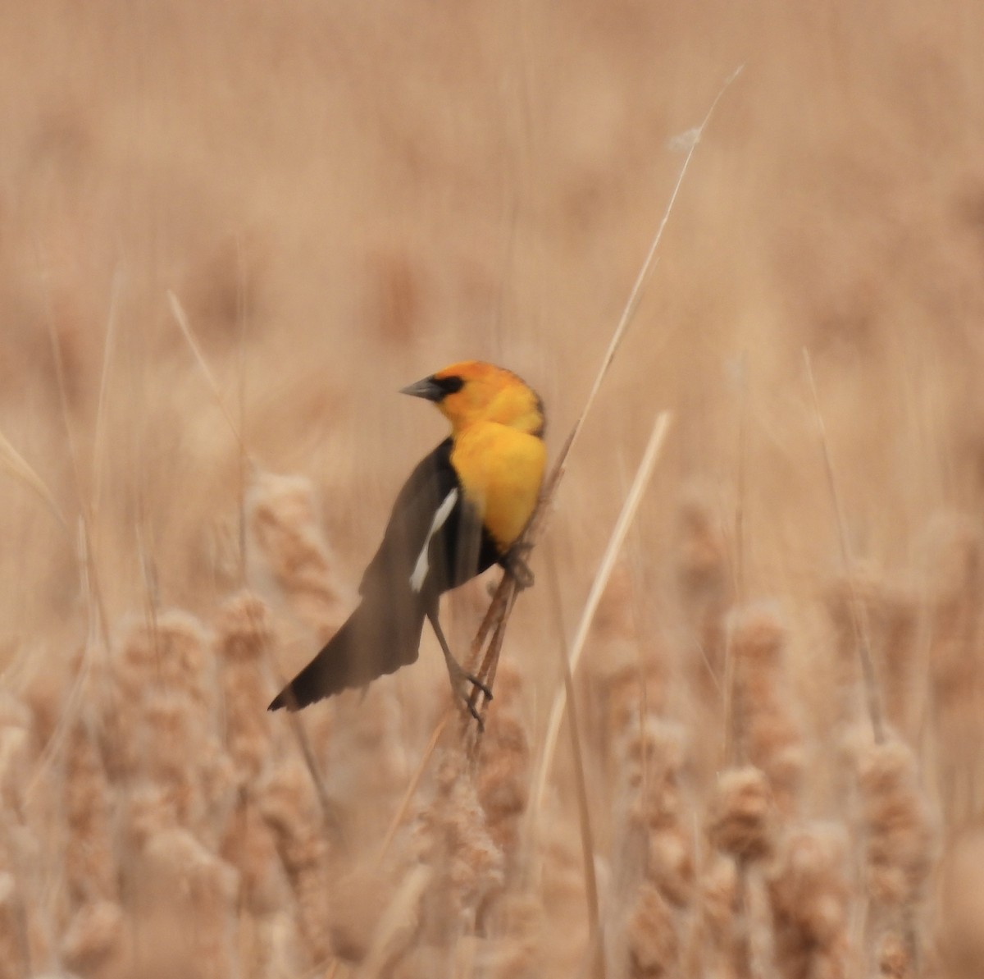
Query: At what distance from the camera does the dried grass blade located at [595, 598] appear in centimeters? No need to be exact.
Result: 94
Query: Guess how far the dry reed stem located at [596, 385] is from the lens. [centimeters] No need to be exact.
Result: 94
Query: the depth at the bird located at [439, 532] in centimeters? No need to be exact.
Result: 119
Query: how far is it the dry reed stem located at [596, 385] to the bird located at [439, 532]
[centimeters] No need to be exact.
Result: 28
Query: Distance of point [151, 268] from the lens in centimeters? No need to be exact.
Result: 107
